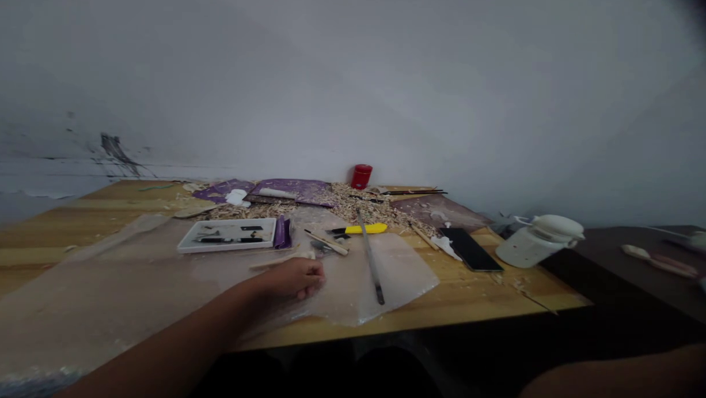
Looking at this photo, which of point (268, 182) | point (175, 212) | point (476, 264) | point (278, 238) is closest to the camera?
point (278, 238)

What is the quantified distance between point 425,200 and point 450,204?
0.102 metres

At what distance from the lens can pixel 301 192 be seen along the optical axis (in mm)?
611

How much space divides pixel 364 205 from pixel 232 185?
1.590ft

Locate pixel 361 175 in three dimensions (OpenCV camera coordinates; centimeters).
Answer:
(3.0, -12.0, 70.2)

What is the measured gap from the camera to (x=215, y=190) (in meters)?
0.579

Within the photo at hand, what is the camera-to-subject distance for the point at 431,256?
0.460 metres

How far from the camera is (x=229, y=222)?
445 mm

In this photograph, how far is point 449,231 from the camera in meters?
0.566

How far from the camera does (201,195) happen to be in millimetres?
552

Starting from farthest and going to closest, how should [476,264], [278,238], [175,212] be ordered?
[476,264]
[175,212]
[278,238]

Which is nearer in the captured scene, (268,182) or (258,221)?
(258,221)

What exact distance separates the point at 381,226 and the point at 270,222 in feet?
0.977

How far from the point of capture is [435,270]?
42.8 cm

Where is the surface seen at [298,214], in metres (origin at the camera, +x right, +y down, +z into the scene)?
(-0.158, 0.059, 0.514)

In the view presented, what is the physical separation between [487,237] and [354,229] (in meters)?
0.394

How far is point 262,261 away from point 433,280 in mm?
347

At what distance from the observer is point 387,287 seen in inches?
13.95

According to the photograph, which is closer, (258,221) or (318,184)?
(258,221)

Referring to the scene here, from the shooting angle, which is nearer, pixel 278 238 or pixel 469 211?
pixel 278 238

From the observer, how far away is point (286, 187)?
25.11 inches

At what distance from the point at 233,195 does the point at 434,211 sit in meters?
0.662

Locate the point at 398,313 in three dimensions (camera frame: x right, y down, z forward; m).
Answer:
(0.074, 0.252, 0.315)
